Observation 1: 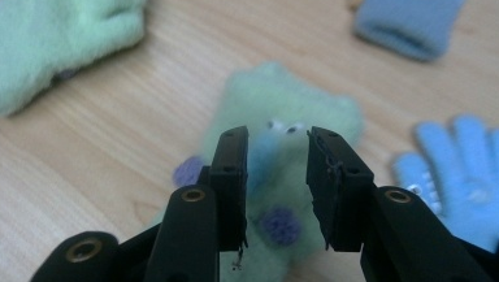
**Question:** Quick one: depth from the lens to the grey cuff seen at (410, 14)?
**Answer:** About 175 mm from the camera.

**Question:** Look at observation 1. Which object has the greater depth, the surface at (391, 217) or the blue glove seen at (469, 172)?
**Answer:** The blue glove seen at (469, 172) is deeper.

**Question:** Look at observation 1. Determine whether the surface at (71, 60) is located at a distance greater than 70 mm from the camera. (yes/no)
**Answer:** Yes.

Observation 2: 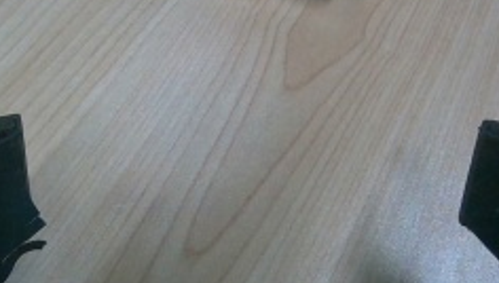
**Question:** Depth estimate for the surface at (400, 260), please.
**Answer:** It's 117 mm away.

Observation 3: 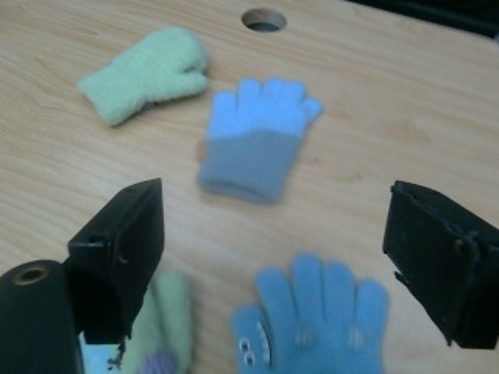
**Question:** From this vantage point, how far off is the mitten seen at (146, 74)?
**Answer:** The mitten seen at (146, 74) sits about 274 mm away.

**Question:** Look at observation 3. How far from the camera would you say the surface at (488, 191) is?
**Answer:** About 257 mm from the camera.

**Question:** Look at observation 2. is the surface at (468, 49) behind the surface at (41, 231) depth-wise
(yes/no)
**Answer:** Yes.

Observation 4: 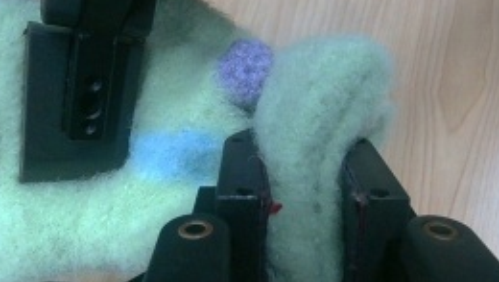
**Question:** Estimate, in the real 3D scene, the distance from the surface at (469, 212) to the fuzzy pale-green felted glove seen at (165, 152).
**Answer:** Approximately 165 mm.

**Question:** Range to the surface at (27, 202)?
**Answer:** Close to 95 mm.

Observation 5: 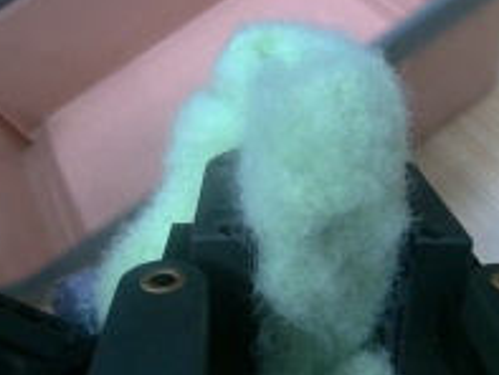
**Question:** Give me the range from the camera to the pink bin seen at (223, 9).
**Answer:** I'd estimate 361 mm.

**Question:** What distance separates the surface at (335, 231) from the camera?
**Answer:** 78 mm or so.

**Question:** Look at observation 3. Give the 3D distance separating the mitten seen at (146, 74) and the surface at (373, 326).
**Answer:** ~244 mm

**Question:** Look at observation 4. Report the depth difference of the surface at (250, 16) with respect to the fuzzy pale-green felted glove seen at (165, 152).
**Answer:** It's 203 mm farther away.

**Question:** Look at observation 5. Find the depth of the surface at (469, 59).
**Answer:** That's 238 mm.

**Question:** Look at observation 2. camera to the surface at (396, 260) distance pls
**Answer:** That's 117 mm.

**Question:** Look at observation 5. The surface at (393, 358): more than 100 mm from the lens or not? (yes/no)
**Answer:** No.

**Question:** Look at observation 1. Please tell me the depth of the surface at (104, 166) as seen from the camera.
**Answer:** Roughly 140 mm.

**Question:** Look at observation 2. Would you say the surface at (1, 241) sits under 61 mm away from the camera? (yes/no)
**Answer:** No.

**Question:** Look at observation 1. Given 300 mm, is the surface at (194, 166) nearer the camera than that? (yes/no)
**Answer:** Yes.

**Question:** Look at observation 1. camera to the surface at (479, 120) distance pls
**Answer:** It's 166 mm away.

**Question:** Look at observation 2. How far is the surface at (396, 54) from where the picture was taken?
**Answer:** Roughly 152 mm from the viewpoint.

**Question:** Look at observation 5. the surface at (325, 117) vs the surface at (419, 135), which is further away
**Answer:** My answer is the surface at (419, 135).

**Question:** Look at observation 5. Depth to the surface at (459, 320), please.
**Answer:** 76 mm, roughly.

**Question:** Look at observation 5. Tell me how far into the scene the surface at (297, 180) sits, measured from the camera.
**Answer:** About 75 mm from the camera.

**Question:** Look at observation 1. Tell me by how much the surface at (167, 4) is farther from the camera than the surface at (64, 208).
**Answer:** The surface at (167, 4) is farther by 57 mm.

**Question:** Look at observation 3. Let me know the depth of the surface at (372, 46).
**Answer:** I'd say 352 mm.

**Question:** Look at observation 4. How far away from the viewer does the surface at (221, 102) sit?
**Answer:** I'd say 104 mm.

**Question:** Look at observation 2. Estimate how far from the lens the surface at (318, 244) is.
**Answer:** It's 118 mm away.

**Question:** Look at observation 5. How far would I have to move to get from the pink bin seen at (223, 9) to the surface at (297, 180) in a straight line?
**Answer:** About 309 mm, straight-line.

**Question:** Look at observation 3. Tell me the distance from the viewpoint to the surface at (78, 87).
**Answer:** I'd say 270 mm.

